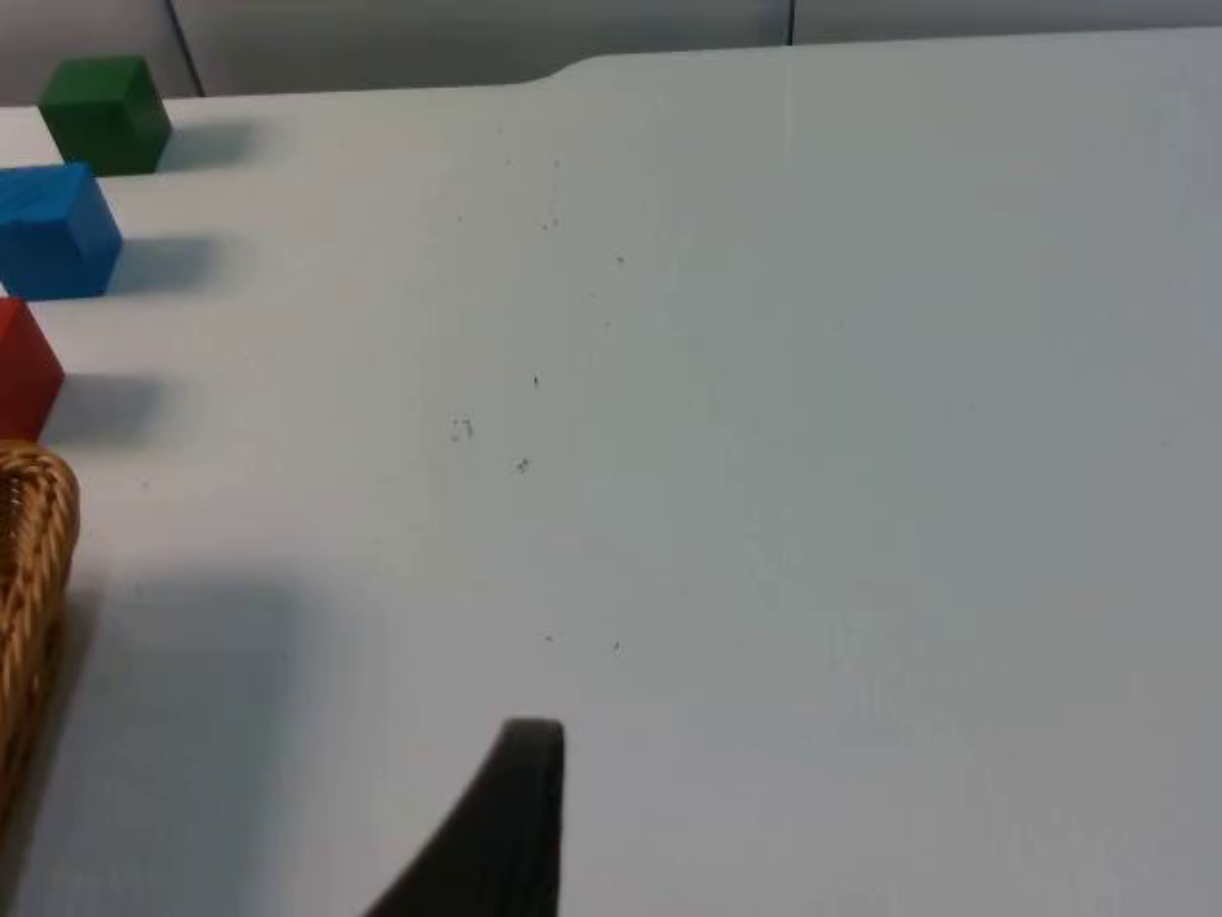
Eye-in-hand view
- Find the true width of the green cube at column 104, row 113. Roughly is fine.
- 7 centimeters
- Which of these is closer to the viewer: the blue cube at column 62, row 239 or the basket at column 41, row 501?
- The basket
